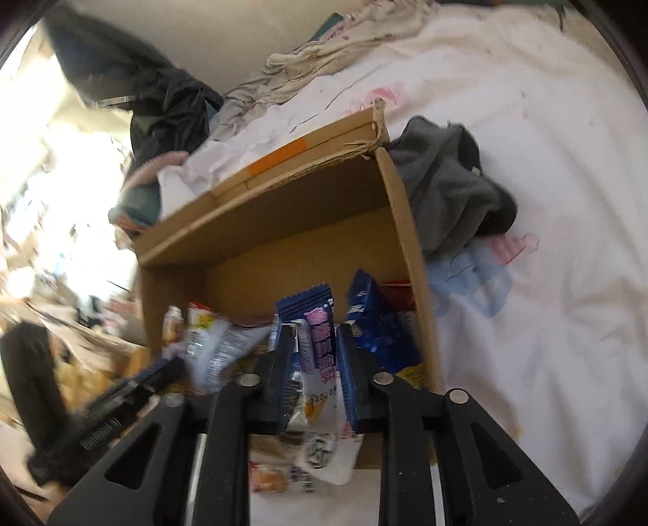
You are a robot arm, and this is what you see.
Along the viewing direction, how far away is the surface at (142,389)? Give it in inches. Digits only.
5.2
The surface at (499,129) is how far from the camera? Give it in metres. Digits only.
0.210
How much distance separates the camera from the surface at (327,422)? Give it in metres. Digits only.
0.136
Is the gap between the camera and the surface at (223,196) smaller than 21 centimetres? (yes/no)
no
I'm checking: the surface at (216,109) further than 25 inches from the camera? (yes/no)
yes
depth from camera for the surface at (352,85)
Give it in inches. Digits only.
18.3
